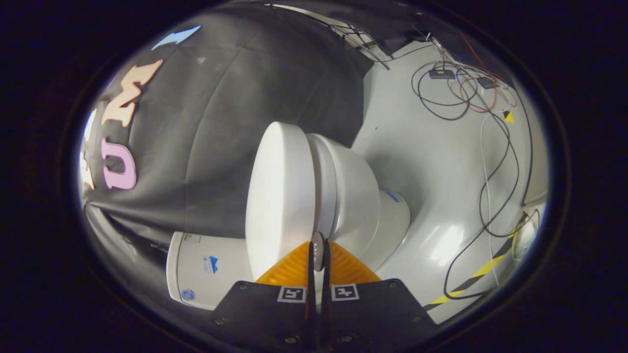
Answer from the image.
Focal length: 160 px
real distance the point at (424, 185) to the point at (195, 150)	91.0 centimetres
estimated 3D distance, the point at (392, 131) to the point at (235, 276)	86.0 centimetres
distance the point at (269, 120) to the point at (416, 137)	59.2 centimetres
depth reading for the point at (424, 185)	46.8 centimetres
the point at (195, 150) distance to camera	53.0 centimetres
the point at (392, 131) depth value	61.5 centimetres
